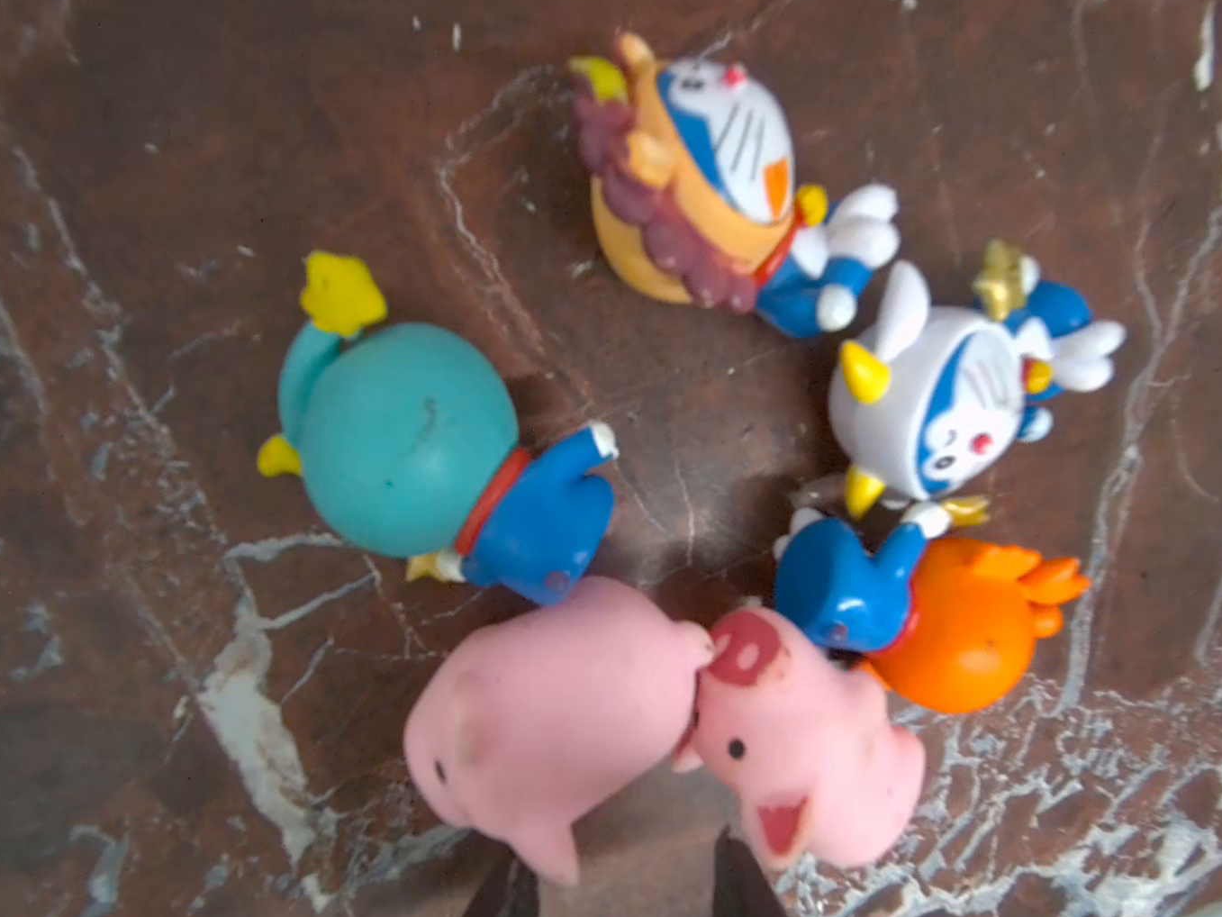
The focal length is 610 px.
In a y-up frame laid over the photo, is the y component of the offset vector from the round pink plastic pig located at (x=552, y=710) toward the teal-capped figurine located at (x=396, y=436) negative or positive?
Positive
Is pulling the orange-capped figurine located at (x=943, y=609) to the right in the photo a way to move it away from the teal-capped figurine located at (x=396, y=436)?
Yes
Scanning this photo from top to bottom, which do you reach first, the teal-capped figurine located at (x=396, y=436) or the round pink plastic pig?
The teal-capped figurine
To drag the orange-capped figurine located at (x=943, y=609) toward the centre of the photo, which way should it be pulled, left or right?
Left
Suppose the robot wants the teal-capped figurine located at (x=396, y=436) dead centre in its view. Should it rotate the camera right or left?
Left
